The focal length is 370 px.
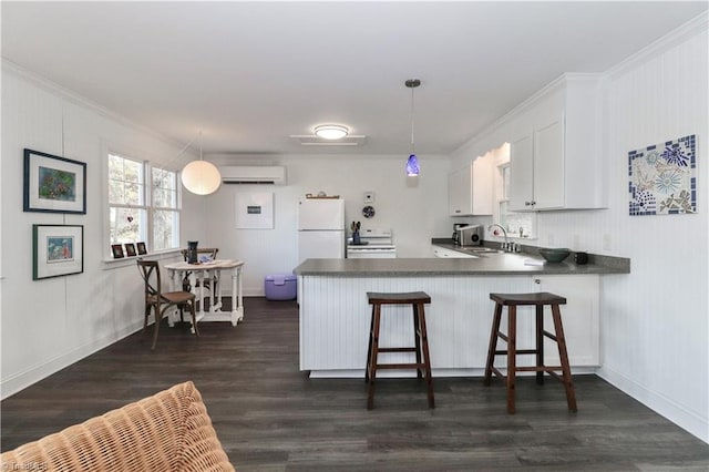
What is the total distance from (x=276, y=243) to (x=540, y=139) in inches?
169

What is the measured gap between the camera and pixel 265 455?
1.97 meters

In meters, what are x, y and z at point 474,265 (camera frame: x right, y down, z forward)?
(0.98, 0.24, 3.03)

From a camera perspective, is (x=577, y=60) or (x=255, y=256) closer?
(x=577, y=60)

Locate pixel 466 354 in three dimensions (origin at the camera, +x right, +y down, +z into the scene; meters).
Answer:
(0.89, 0.93, 2.94)

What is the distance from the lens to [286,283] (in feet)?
19.0

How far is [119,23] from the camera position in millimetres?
2145

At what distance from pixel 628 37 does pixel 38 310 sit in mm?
4609

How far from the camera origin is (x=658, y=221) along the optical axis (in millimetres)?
2424

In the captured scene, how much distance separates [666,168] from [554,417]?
5.61 feet

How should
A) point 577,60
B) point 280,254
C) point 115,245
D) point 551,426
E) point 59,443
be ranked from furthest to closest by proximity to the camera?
point 280,254 → point 115,245 → point 577,60 → point 551,426 → point 59,443

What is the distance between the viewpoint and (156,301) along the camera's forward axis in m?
3.93

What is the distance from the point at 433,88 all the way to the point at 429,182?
3.21 m

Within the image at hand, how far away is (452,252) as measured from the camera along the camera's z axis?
5070mm

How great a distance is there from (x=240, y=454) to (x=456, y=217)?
16.6ft

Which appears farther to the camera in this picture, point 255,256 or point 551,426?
point 255,256

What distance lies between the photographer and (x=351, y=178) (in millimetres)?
6258

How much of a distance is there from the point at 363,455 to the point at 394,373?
103cm

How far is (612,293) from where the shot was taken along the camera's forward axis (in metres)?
2.84

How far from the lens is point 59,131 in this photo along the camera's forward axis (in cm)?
319

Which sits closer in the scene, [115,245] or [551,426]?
[551,426]

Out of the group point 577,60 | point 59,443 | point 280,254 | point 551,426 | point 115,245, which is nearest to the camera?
point 59,443

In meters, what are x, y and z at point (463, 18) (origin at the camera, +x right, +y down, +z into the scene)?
(0.61, -1.22, 2.09)
